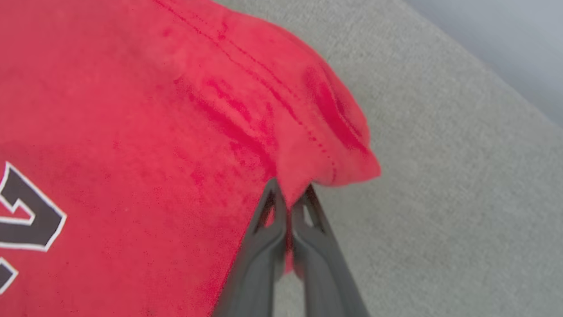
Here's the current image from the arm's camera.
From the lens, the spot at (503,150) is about 21.3 cm away.
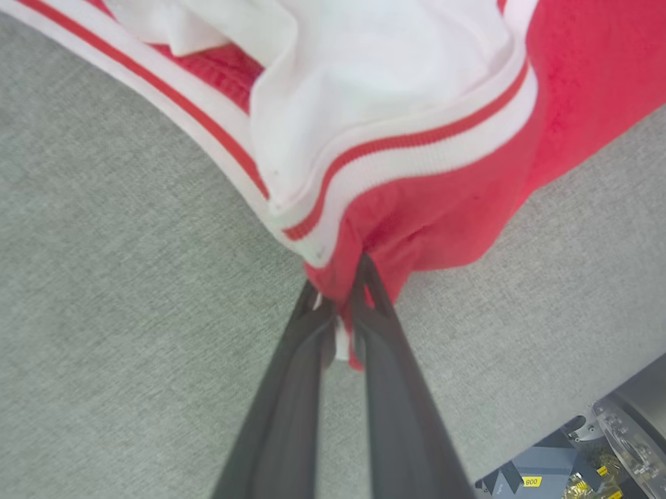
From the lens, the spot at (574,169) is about 12.5 cm away.
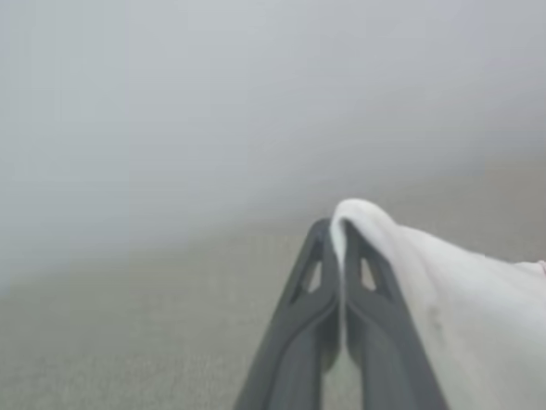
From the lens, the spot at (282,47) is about 51.7 cm away.
